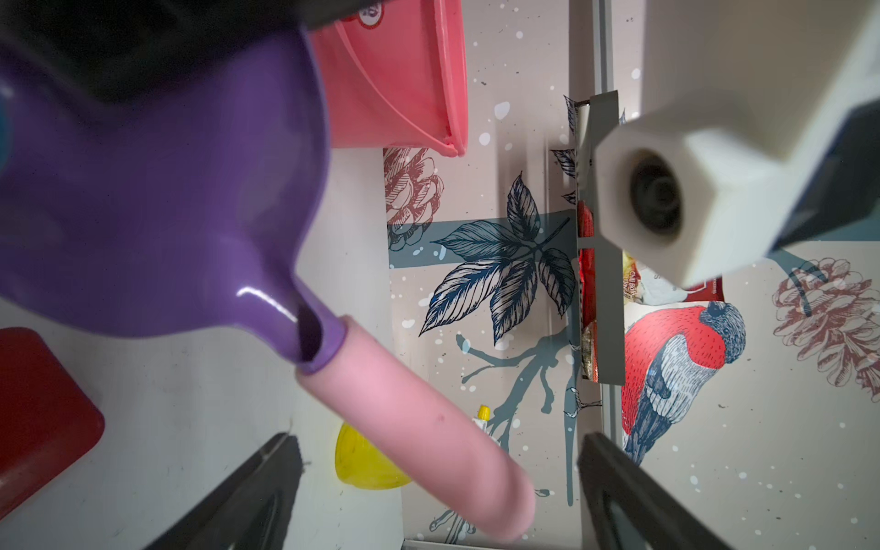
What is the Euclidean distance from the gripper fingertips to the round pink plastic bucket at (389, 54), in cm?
29.0 cm
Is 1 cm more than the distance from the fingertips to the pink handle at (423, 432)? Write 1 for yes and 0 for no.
0
